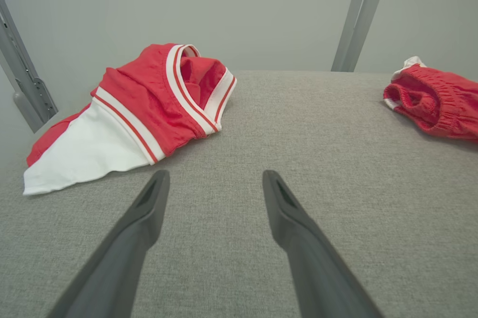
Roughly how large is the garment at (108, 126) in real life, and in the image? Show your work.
Real span: about 24.2 cm
Opposite edges: (29, 167), (225, 67)
Apparent span = sqrt((225 - 29)^2 + (167 - 67)^2) = 220 px
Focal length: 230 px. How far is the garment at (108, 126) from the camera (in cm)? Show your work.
Depth = focal length * real span / apparent span = 230 * 24.2 / 220 = 25.3 cm
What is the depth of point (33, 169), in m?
0.226
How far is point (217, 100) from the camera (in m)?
0.294
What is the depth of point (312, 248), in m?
0.068
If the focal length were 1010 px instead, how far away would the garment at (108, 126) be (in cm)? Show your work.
Depth = focal length * real span / apparent span = 1010 * 24.2 / 220 = 111.1 cm
